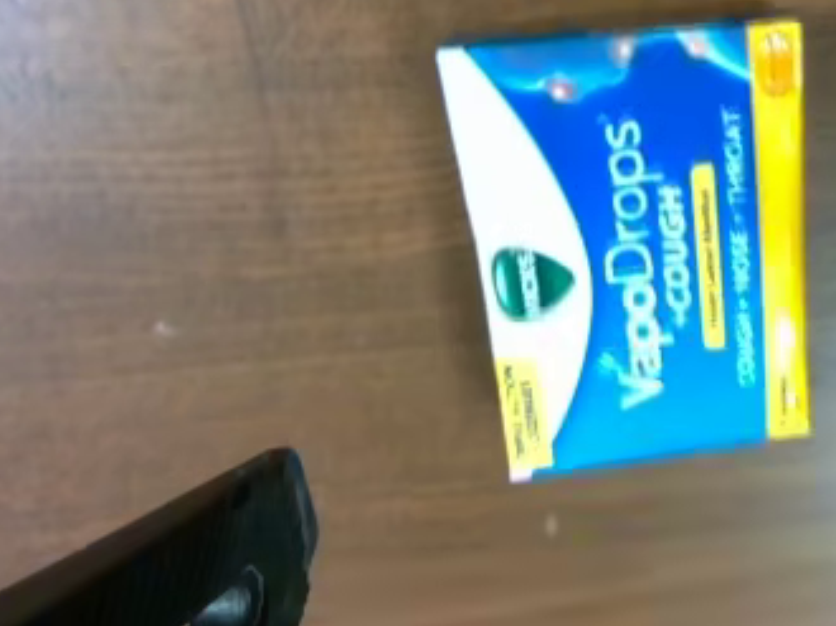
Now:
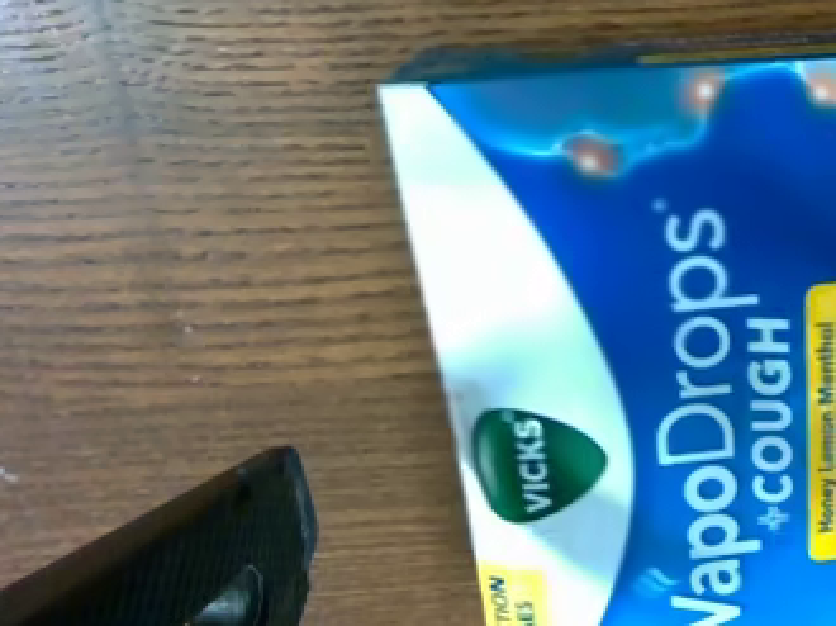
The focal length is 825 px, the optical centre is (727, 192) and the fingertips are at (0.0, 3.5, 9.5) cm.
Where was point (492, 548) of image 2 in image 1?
[504, 346]
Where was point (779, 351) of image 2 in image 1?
[677, 208]
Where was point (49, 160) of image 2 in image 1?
[203, 108]
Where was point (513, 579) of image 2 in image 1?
[517, 365]
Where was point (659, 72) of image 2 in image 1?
[599, 39]
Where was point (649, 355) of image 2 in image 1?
[599, 212]
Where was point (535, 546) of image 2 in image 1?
[531, 341]
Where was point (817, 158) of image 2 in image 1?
[693, 88]
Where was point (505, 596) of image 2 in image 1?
[513, 378]
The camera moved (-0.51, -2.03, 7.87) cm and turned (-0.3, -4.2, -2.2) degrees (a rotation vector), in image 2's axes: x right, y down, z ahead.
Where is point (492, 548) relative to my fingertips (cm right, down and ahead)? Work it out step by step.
In image 1: (504, 346)
Lens distortion: small
Corrected for the turn = (504, 346) rotated by (0.3, 4.2, 2.2) degrees = (562, 332)
Disparity in y = 332 − 548 = -216 px
Pixels from centre = 332 − 192 = 140 px
Depth = (focal length × move down − pixels from centre × move ahead) / disparity = (825 × (-2.03) − 140 × 7.87) / (-216) = (-1674.75 − 1101.8) / (-216) = -2776.55 / (-216) = 12.9 cm
Right of the camera = (x − centre x) × depth / focal length = (492 − 727) × 12.9 / 825 = -3.7 cm
Down from the camera = (y − centre y) × depth / focal length = (548 − 192) × 12.9 / 825 = 5.6 cm
Offset = (right, down, depth) − fingertips = (-3.7, 5.6, 12.9) − (0.0, 3.5, 9.5) = (-3.7, 2.1, 3.4) cm
If I closed now, would that point be between the fingertips? no
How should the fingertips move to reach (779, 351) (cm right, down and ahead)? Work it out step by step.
In image 1: (677, 208)
Lens distortion: small
Corrected for the turn = (677, 208) rotated by (0.3, 4.2, 2.2) degrees = (737, 203)
Disparity in y = 203 − 351 = -148 px
Pixels from centre = 203 − 192 = 11 px
Depth = (focal length × move down − pixels from centre × move ahead) / disparity = (825 × (-2.03) − 11 × 7.87) / (-148) = (-1674.75 − 86.57) / (-148) = -1761.32 / (-148) = 11.9 cm
Right of the camera = (x − centre x) × depth / focal length = (779 − 727) × 11.9 / 825 = 0.8 cm
Down from the camera = (y − centre y) × depth / focal length = (351 − 192) × 11.9 / 825 = 2.3 cm
Offset = (right, down, depth) − fingertips = (0.8, 2.3, 11.9) − (0.0, 3.5, 9.5) = (0.8, -1.2, 2.4) cm
If I closed now, would that point be between the fingertips? no
